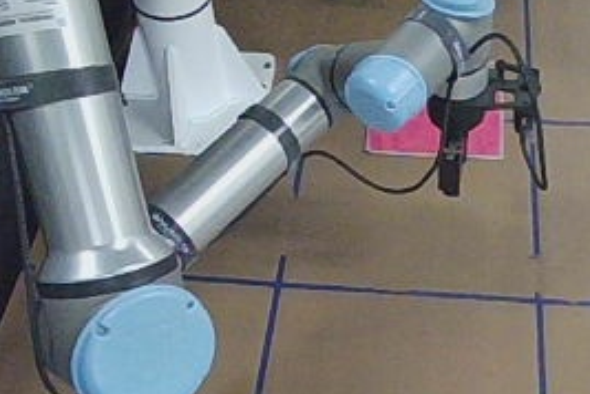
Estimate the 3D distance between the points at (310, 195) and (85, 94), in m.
0.751
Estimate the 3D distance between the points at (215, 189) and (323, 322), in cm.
40.5
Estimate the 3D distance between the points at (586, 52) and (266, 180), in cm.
93.7
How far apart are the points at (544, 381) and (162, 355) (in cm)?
64.1
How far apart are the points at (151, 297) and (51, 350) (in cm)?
11.6
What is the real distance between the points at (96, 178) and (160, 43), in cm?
77.8
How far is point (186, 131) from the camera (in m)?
1.406
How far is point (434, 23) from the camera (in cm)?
83.2
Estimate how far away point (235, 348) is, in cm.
118.4
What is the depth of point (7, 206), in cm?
141.2
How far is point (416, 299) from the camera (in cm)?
123.2
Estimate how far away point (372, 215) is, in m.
1.336
